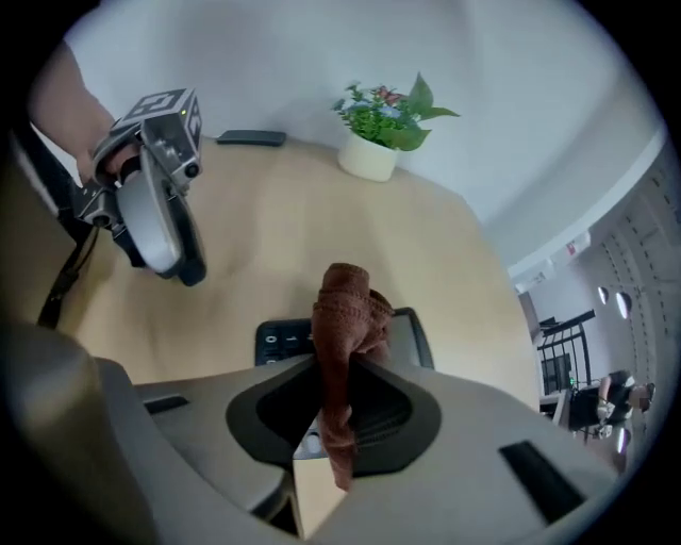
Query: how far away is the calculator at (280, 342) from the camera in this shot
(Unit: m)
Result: About 0.12 m
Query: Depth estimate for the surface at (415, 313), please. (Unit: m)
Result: About 0.14 m
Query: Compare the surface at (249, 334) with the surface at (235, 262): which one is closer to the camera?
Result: The surface at (249, 334)
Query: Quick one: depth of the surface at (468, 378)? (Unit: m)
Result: About 0.17 m
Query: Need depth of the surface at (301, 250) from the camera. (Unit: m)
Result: About 0.19 m
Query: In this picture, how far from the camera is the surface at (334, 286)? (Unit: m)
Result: About 0.11 m
